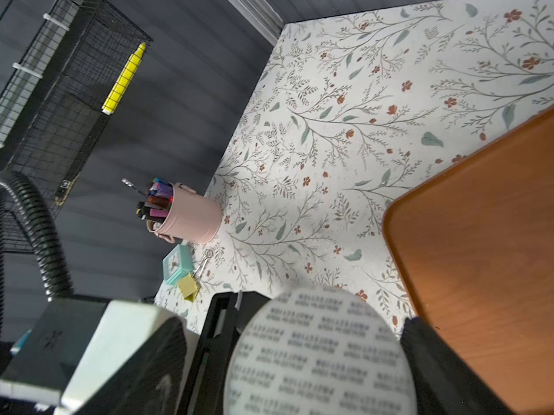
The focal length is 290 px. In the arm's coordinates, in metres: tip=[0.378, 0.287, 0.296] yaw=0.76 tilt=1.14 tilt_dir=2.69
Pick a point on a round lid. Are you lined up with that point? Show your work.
Round lid: pixel (321, 354)
Where the gripper would land if lowered vertically: (472, 353)
Error right in the image ≈ 0.016 m (measured parallel to the ground, though from here the point appears left of the landing spot)
Error up in the image ≈ -0.005 m
Image right, in the arm's axes = (cos(yaw), sin(yaw)) = (cos(0.76), sin(0.76)) = (0.725, 0.689)
Image up, in the arm's axes = (-sin(yaw), cos(yaw)) = (-0.689, 0.725)
Move = error right × image right + error up × image up = 0.016 × (0.725, 0.689) + (-0.005) × (-0.689, 0.725) = (0.015, 0.007) m
New position = tip + move = (0.378, 0.287) + (0.015, 0.007) = (0.393, 0.294) m
Distance to move = √(0.015² + 0.007²) = 0.017 m
Lined up (within 0.02 m)? 0.017 < 0.02, so yes
